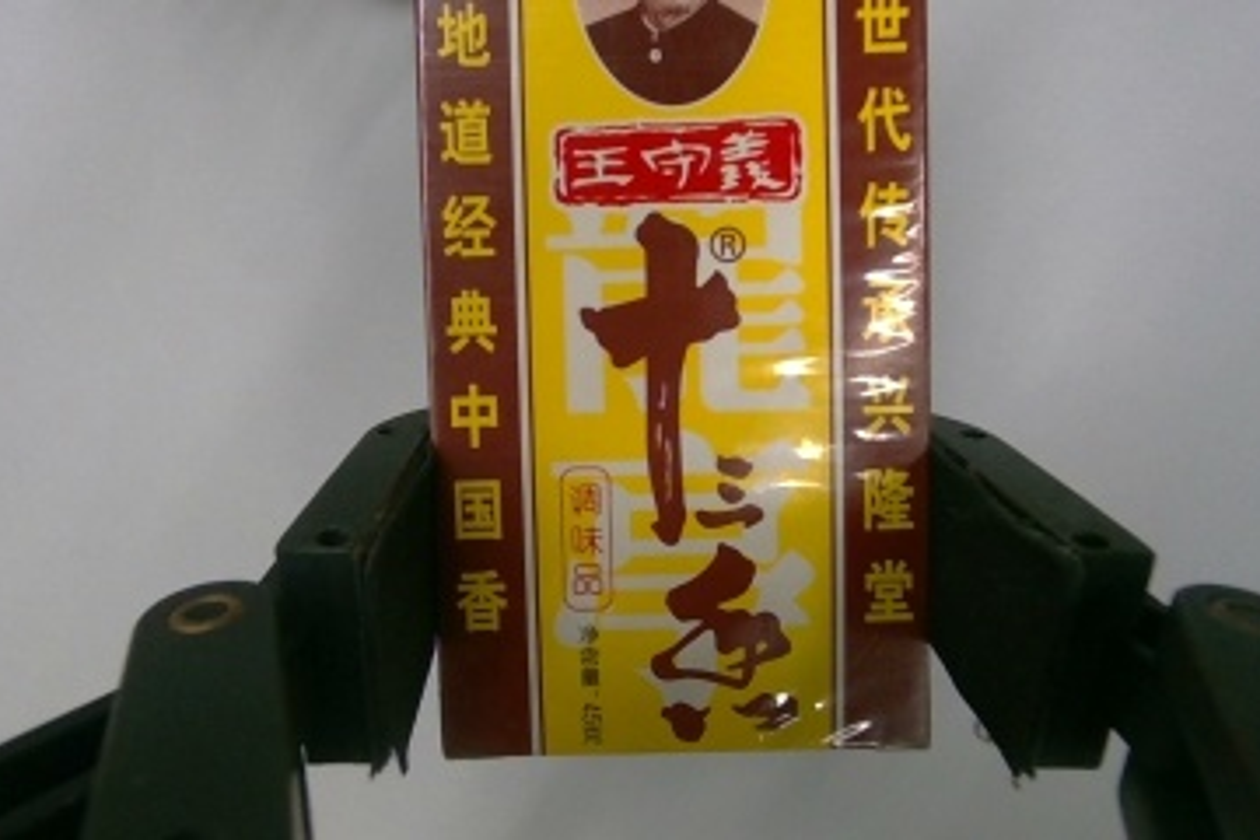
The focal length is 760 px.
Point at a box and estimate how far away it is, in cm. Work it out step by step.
Position in the image: (677, 141)
Edges: (432, 378), (925, 373)
Size in the image = sqrt((925 - 432)^2 + (378 - 373)^2) = 493 px
Actual size: about 5.2 cm
Depth = focal length * actual size / size in the image = 760 * 5.2 / 493 = 8.0 cm
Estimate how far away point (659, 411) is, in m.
0.08
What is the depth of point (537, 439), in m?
0.08
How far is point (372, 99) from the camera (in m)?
0.20
